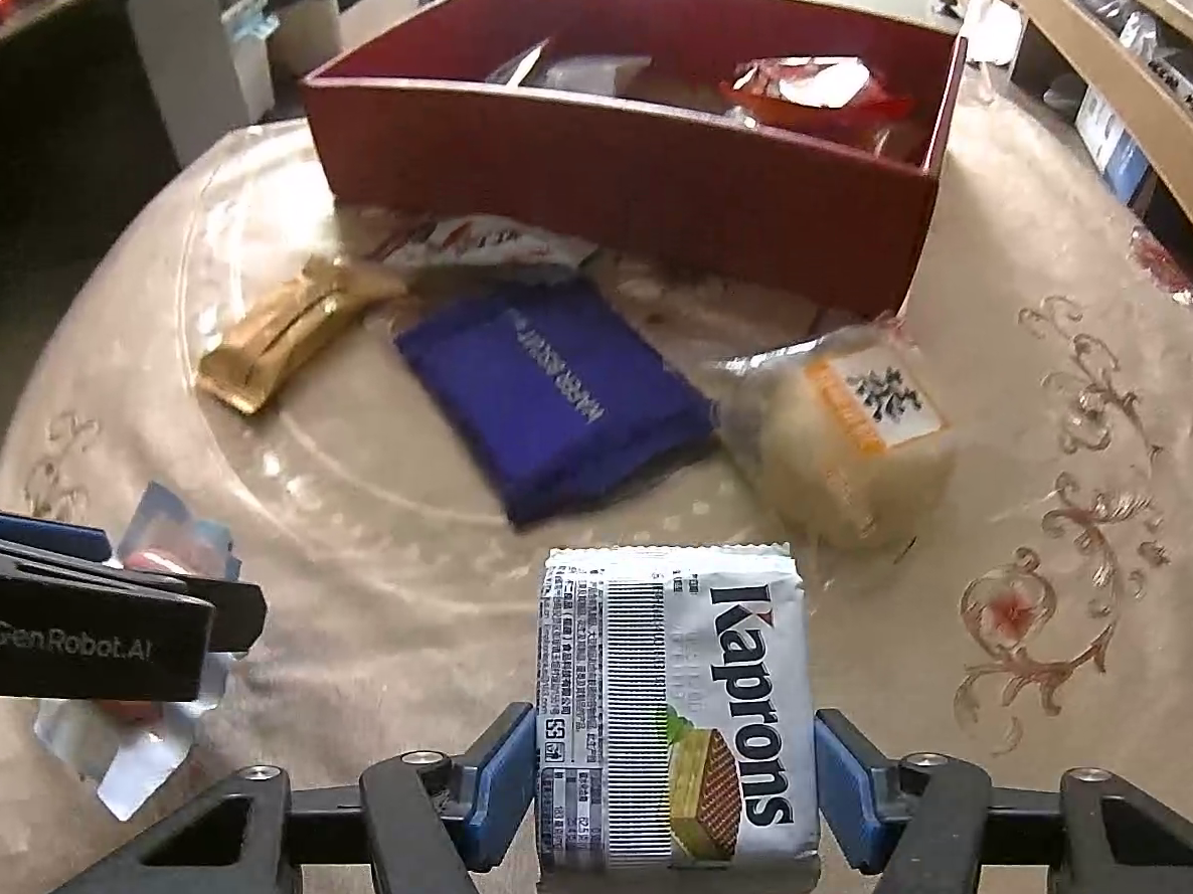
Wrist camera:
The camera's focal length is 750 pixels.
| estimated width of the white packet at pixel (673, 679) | 4.6 cm. |
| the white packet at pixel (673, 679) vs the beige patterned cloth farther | The beige patterned cloth. |
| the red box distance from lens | 24.4 cm. |
